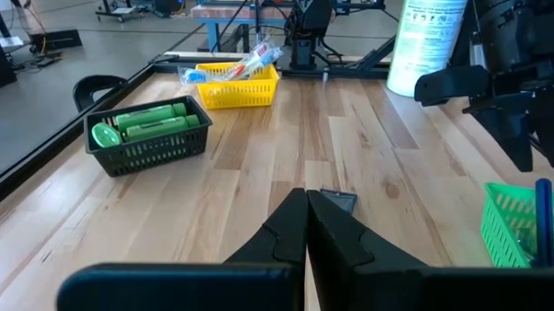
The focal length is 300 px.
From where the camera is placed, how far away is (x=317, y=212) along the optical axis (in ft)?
0.28

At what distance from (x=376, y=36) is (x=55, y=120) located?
146.98 inches

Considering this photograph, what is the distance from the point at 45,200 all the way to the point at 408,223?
42.6cm

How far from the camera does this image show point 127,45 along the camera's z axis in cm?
408.3

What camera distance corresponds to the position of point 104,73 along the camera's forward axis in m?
3.22

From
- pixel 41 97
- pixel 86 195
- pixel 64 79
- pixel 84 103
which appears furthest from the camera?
pixel 64 79

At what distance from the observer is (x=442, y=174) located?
15.92 inches

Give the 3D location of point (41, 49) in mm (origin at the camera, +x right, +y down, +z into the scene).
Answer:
(-2835, -1280, 3568)

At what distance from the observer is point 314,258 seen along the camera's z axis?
8.8 cm

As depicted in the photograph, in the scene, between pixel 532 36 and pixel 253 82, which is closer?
pixel 532 36

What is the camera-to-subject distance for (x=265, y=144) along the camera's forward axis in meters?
0.46

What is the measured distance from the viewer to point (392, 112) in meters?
0.56

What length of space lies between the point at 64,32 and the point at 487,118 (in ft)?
15.62

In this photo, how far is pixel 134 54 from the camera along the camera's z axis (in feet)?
12.22

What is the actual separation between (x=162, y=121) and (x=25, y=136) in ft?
7.86

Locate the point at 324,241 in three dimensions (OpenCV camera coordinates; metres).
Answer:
(0.012, 0.022, 0.077)

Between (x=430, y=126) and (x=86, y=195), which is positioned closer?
(x=86, y=195)

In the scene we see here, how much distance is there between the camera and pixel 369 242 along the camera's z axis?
0.218ft

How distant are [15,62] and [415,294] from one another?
178.02 inches

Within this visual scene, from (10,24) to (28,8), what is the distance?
288mm

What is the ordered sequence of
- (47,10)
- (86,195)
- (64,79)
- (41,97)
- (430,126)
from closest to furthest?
(86,195) < (430,126) < (41,97) < (64,79) < (47,10)

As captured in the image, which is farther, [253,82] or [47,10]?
[47,10]

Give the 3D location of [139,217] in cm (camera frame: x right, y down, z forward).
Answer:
(-15.4, 7.0, 33.4)
